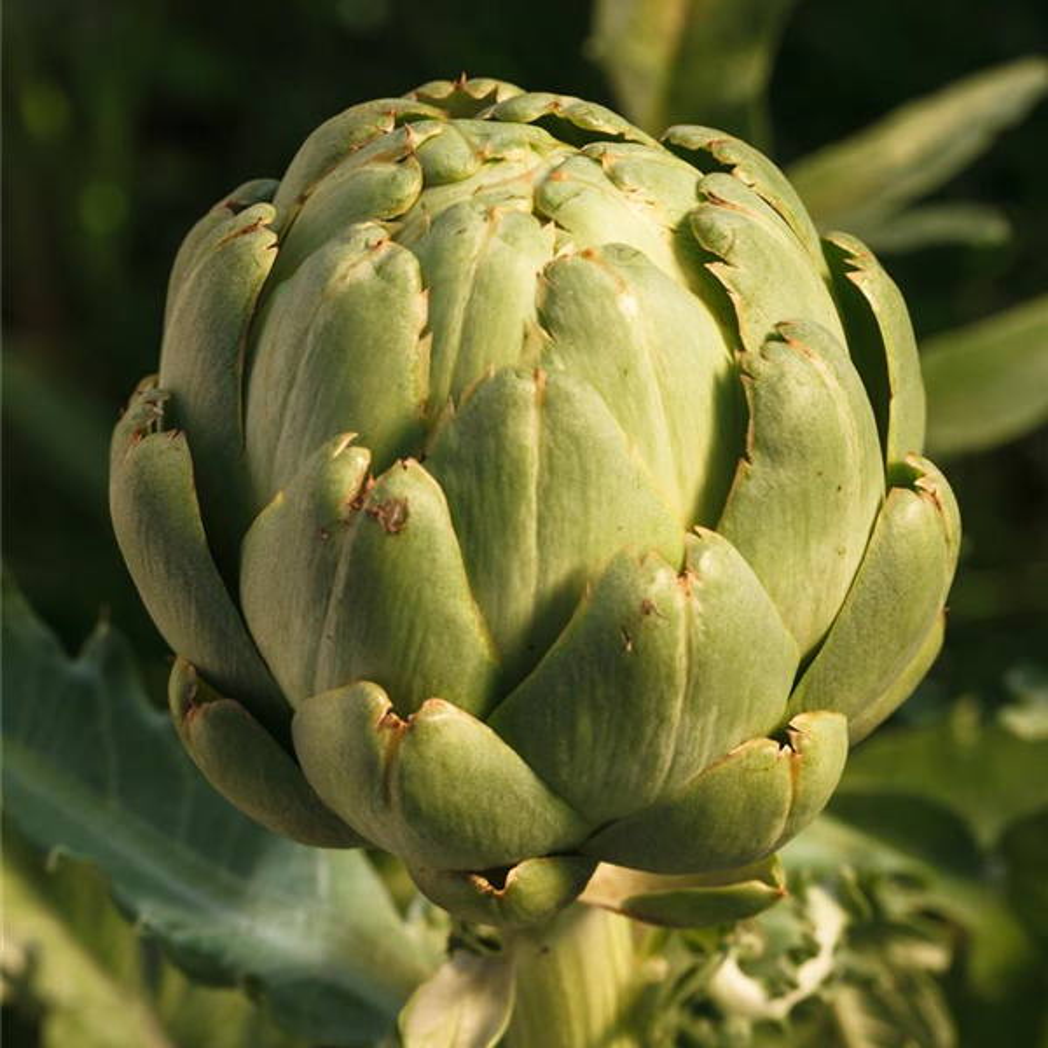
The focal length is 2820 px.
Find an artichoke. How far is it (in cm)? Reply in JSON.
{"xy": [531, 500], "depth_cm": 33.7}
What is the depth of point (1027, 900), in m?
0.464
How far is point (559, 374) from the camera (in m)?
0.337
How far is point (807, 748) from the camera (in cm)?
34.6
